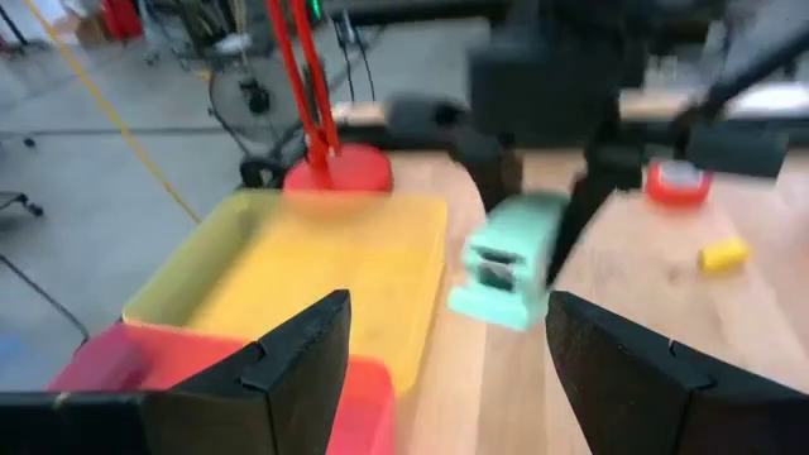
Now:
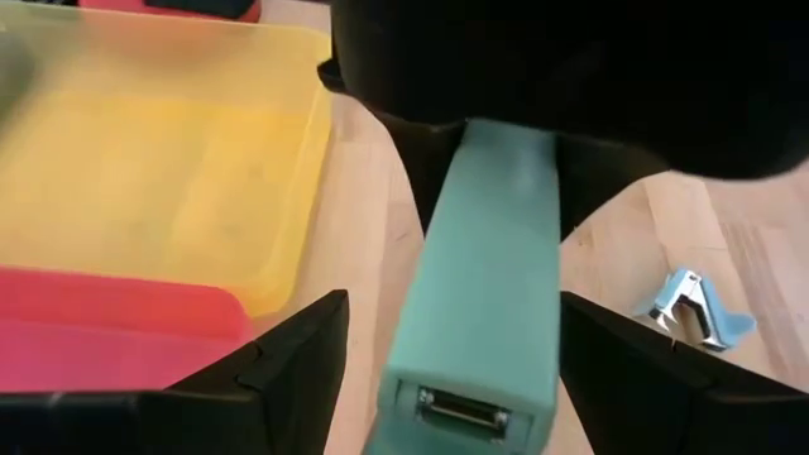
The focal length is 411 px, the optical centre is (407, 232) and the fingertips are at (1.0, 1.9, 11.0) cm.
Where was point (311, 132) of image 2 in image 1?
[431, 265]
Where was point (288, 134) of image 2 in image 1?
[413, 268]
